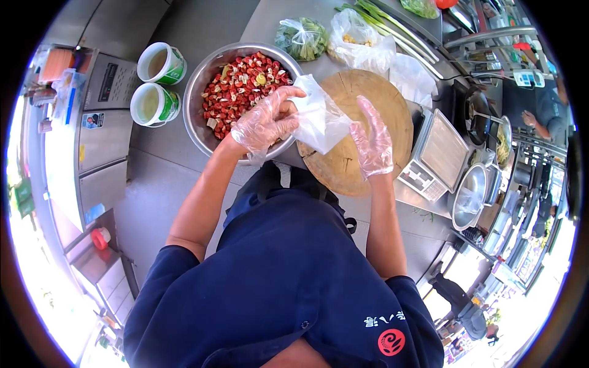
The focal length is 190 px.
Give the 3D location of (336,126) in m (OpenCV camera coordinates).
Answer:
(0.093, -0.114, 0.391)

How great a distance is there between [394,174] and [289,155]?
414 millimetres

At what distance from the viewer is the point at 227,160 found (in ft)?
0.988

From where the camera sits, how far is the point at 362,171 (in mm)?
322

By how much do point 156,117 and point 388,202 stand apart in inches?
51.83

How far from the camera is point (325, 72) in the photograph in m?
0.668

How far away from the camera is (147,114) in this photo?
40.76 inches

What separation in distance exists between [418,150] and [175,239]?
0.797 meters

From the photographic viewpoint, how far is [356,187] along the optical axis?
2.006 feet

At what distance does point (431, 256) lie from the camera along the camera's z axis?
69.68 inches

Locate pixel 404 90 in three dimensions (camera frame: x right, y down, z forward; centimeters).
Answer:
(45.4, -36.2, 61.6)

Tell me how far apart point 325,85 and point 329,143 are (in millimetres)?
260

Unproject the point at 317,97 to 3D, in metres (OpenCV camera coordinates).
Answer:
(0.046, -0.155, 0.338)

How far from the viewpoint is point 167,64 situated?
0.859 meters

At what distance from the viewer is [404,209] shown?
1.397 meters

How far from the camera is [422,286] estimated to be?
1.909 meters
